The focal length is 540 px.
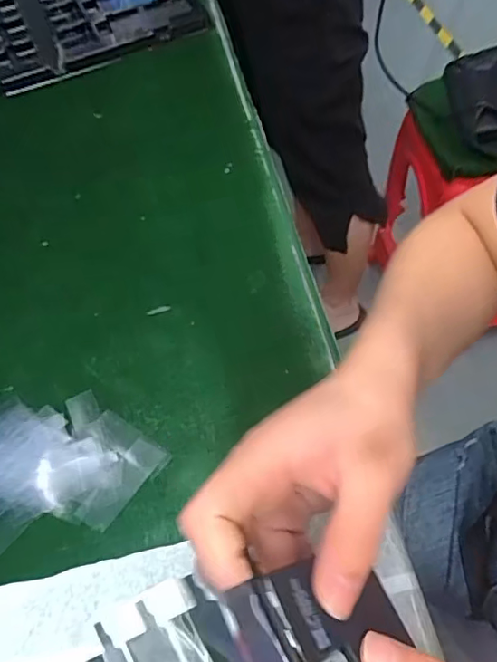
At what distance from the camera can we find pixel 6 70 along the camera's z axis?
57.6cm

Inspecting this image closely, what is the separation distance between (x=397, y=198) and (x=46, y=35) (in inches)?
33.80

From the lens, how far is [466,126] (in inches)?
35.16

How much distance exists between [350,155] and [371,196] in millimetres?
97

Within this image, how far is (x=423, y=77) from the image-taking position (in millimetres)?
1956

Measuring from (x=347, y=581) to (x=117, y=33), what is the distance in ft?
1.974

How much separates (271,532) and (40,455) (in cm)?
17.1

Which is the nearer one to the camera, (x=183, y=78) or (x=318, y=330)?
(x=318, y=330)

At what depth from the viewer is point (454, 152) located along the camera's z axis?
35.06 inches

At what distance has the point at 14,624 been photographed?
261mm

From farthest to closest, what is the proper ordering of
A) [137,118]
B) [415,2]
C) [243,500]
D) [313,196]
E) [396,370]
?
[415,2] → [313,196] → [137,118] → [396,370] → [243,500]

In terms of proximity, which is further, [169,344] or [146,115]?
[146,115]

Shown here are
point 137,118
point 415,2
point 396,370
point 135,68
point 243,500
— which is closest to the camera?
point 243,500

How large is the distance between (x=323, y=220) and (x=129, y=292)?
632 millimetres

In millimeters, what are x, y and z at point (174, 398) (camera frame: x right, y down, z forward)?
(-45, 43, 330)

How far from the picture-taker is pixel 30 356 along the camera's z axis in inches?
14.37

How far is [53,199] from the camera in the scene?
1.515ft

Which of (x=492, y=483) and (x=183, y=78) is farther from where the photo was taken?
(x=183, y=78)

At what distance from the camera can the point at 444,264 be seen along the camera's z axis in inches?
13.03

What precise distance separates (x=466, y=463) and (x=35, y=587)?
0.370 m

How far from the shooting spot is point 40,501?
0.299 m

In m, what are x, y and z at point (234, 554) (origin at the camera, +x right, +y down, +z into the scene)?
(-0.005, 0.074, 0.169)

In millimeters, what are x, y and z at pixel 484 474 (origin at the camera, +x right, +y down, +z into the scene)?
(210, 128, 453)
